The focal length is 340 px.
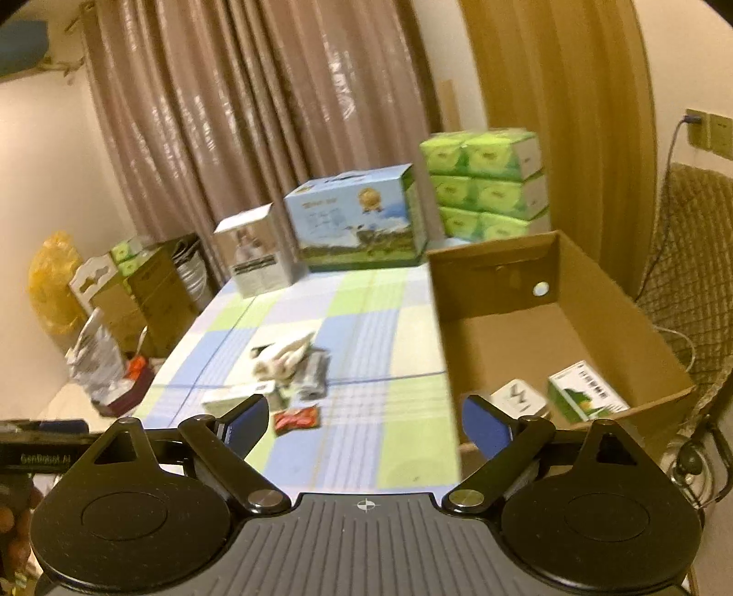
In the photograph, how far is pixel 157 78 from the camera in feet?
3.990

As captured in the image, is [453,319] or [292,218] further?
[292,218]

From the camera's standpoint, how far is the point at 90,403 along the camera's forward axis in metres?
1.077

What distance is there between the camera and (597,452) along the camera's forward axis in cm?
6.4

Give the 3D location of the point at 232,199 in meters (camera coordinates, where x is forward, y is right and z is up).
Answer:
(1.650, -0.714, 0.626)

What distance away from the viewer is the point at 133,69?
1190 mm

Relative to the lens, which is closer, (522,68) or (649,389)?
(649,389)

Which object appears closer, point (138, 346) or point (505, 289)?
point (505, 289)

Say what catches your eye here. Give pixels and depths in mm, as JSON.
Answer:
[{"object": "open cardboard box", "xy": [500, 339], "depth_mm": 490}, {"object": "small white box", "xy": [520, 397], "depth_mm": 353}, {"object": "green-white box", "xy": [587, 397], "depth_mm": 324}, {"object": "red packet", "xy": [297, 420], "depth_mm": 444}]

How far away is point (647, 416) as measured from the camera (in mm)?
192

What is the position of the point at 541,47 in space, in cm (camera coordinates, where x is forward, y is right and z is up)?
(52.4, 39.9, 61.6)

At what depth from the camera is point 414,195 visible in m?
0.710

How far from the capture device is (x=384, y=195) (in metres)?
0.667

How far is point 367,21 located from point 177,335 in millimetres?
1681

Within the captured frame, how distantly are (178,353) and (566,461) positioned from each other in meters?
0.776

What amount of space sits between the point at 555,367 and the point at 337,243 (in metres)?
0.535

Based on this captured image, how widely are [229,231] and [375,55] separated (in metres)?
1.168

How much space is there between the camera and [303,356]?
0.536 meters
